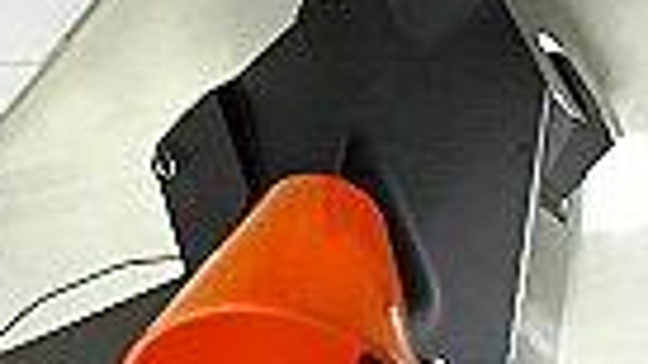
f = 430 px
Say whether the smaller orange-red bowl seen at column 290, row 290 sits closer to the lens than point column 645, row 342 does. yes
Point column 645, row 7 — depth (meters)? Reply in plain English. Along the camera's viewing axis, point column 645, row 7 is 0.553 meters out.
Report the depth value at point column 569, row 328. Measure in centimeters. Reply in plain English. From the viewpoint of this photo, point column 569, row 328 is 69.1 centimeters away.
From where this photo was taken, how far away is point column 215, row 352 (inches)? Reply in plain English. The distance from the camera to point column 215, row 352 is 6.0 inches.
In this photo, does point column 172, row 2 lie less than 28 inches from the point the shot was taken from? no
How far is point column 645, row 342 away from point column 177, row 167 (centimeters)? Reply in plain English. Straight-line distance, point column 645, row 342 to point column 177, row 167: 78.7 centimeters.
